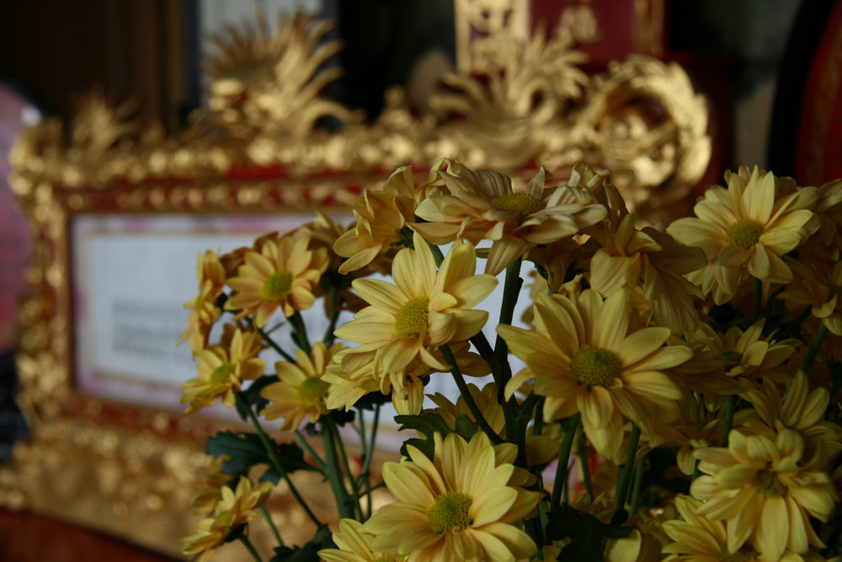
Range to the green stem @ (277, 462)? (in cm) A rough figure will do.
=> 48 centimeters
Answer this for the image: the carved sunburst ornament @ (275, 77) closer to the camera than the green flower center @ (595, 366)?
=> No
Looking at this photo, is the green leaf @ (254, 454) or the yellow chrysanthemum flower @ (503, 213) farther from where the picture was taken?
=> The green leaf
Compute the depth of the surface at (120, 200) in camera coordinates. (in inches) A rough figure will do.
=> 47 inches
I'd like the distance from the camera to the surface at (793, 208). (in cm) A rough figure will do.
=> 41 centimeters
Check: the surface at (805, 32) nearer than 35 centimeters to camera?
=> No
